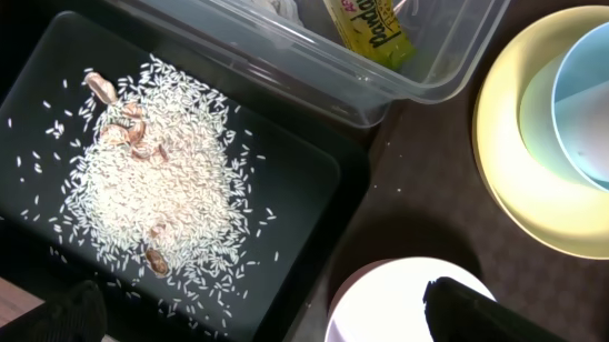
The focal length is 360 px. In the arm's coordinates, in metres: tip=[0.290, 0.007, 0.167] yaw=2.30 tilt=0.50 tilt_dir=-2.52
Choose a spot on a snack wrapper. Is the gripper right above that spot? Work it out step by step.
Snack wrapper: pixel (371, 11)
Where the gripper would land: (247, 227)
Gap right in the picture ≈ 0.086 m
Gap up in the picture ≈ 0.154 m
Picture right, in the arm's axes = (cos(yaw), sin(yaw)) = (cos(2.30), sin(2.30)) = (-0.666, 0.746)
Picture up, in the arm's axes = (-sin(yaw), cos(yaw)) = (-0.746, -0.666)
Move = gap right · picture right + gap up · picture up = 0.086 · (-0.666, 0.746) + 0.154 · (-0.746, -0.666) = (-0.172, -0.038) m
Target = tip + move = (0.290, 0.007) + (-0.172, -0.038) = (0.118, -0.031) m
Distance to move = √((-0.172)² + (-0.038)²) = 0.176 m
Lined up (within 0.02 m)? 0.176 ≥ 0.02, so no
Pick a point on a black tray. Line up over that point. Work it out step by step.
Black tray: pixel (5, 93)
Where the gripper would land: (247, 227)
Gap right in the picture ≈ -0.180 m
Gap up in the picture ≈ 0.096 m
Picture right, in the arm's axes = (cos(yaw), sin(yaw)) = (cos(2.30), sin(2.30)) = (-0.666, 0.746)
Picture up, in the arm's axes = (-sin(yaw), cos(yaw)) = (-0.746, -0.666)
Move = gap right · picture right + gap up · picture up = -0.180 · (-0.666, 0.746) + 0.096 · (-0.746, -0.666) = (0.048, -0.198) m
Target = tip + move = (0.290, 0.007) + (0.048, -0.198) = (0.338, -0.191) m
Distance to move = √(0.048² + (-0.198)²) = 0.204 m
Lined up to begin with (within 0.02 m)? 0.204 ≥ 0.02, so no
